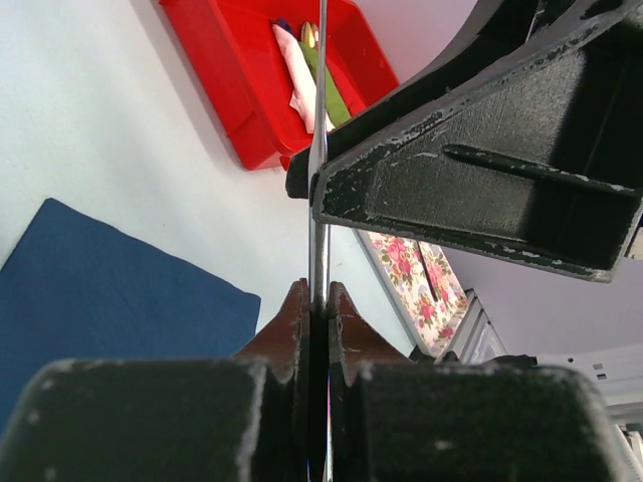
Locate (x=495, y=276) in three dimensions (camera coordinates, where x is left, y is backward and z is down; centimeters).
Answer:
(-33.8, -77.3, 6.4)

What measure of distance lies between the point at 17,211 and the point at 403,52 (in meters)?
0.68

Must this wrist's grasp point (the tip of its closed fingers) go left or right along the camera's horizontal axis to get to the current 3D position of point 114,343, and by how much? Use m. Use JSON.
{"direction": "left", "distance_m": 0.151}

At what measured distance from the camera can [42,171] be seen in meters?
0.29

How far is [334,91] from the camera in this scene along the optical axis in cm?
64.9

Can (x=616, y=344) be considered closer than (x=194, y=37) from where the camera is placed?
No

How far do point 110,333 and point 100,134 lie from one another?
17.6 centimetres

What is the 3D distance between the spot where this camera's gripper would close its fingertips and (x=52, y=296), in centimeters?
21.9

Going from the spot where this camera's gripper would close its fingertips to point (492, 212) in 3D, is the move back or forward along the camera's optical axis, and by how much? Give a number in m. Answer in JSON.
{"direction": "back", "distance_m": 0.043}

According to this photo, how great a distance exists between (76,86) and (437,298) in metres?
0.58

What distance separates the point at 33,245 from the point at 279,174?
28.5cm

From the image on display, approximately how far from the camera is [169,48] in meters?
0.44

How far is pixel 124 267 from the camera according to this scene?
310 mm

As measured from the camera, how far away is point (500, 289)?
0.78 m

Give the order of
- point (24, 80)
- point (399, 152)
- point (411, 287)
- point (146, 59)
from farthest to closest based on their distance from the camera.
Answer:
point (411, 287) → point (146, 59) → point (24, 80) → point (399, 152)

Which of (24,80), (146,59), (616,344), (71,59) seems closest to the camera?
(24,80)

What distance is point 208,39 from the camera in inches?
16.81

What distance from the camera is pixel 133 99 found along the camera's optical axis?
37.9 cm

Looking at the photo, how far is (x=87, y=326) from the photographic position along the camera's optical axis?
0.27 meters

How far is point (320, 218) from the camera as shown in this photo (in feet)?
0.32

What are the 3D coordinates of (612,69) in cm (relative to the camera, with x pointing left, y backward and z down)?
(-7.6, -10.3, -4.6)

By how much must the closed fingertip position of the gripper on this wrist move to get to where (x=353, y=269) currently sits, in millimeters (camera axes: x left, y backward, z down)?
(-40, -383, 17)

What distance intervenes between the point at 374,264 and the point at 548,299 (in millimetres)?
391

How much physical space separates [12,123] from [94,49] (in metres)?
0.12

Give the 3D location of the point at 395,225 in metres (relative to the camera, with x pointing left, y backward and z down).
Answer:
(-0.018, -0.101, -0.005)

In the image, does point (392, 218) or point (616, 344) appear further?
point (616, 344)

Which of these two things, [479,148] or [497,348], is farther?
[497,348]
